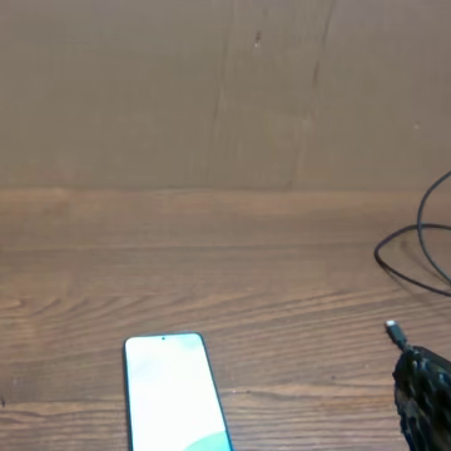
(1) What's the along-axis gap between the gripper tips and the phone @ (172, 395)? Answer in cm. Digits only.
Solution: 17.1
